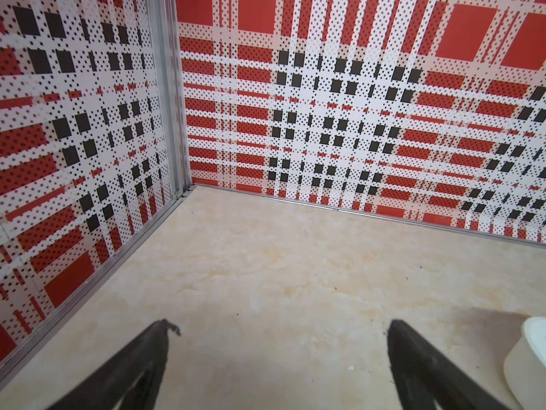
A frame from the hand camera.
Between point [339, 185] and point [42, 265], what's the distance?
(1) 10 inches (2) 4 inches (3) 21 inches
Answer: 3
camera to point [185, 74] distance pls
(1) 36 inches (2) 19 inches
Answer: 2
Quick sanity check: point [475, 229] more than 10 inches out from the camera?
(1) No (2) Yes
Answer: 2
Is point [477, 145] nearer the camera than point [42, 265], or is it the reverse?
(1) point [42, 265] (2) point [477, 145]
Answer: 1
